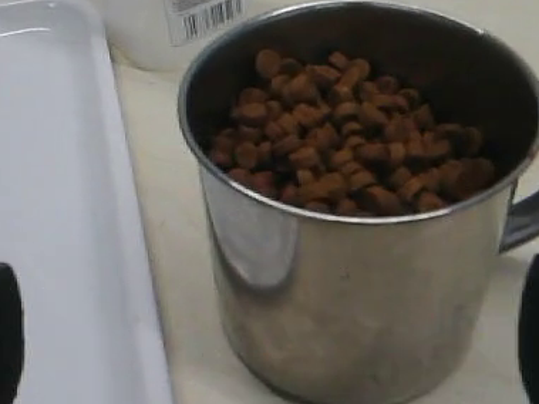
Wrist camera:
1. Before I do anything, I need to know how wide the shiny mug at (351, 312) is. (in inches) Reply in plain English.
The shiny mug at (351, 312) is roughly 3.5 in across.
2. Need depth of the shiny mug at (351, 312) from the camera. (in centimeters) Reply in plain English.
The shiny mug at (351, 312) lies at roughly 15.6 cm from the camera.
